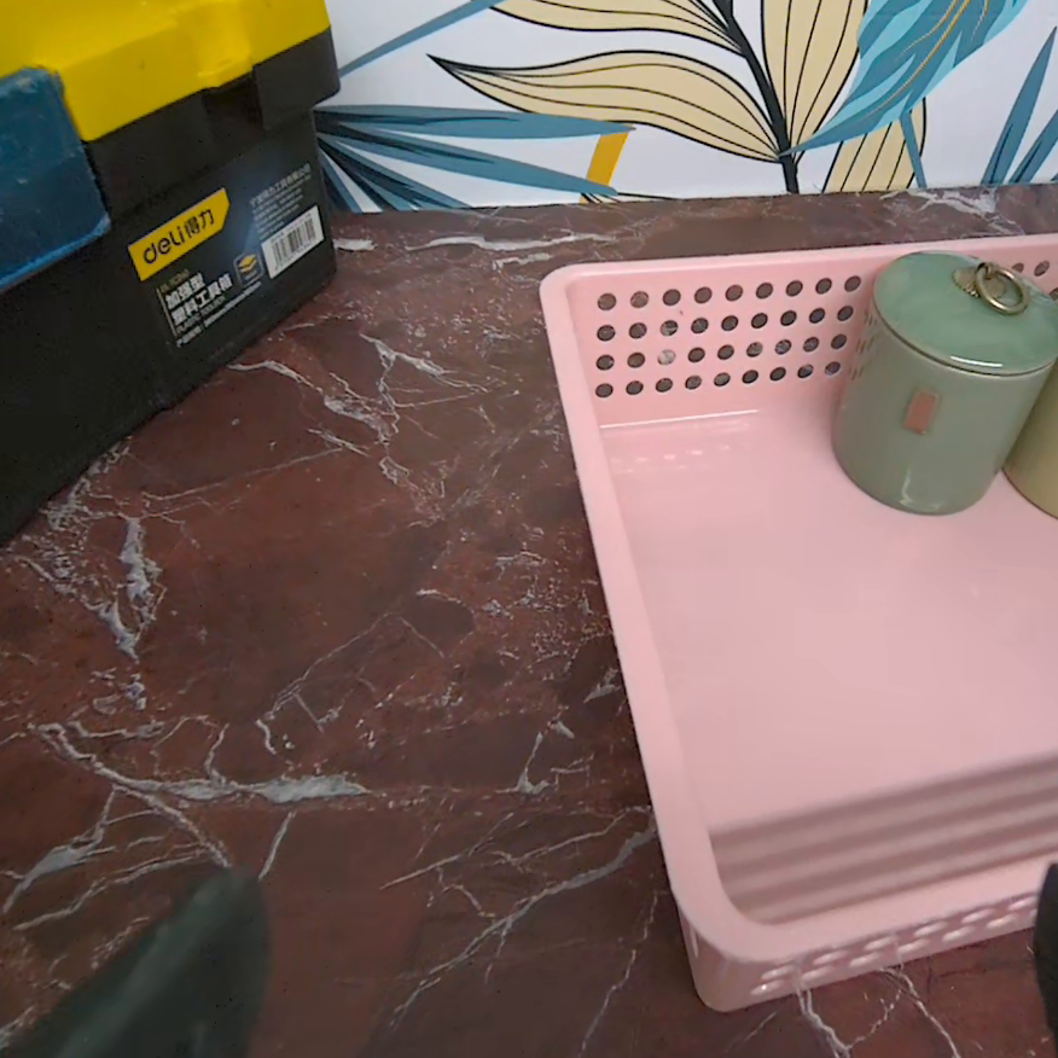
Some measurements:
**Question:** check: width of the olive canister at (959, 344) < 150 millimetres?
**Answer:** Yes

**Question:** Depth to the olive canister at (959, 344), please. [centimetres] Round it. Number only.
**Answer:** 32

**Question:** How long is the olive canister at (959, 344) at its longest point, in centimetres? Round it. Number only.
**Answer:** 11

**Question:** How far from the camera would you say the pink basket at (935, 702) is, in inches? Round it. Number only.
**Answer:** 12

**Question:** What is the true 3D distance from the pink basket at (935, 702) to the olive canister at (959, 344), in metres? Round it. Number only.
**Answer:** 0.13

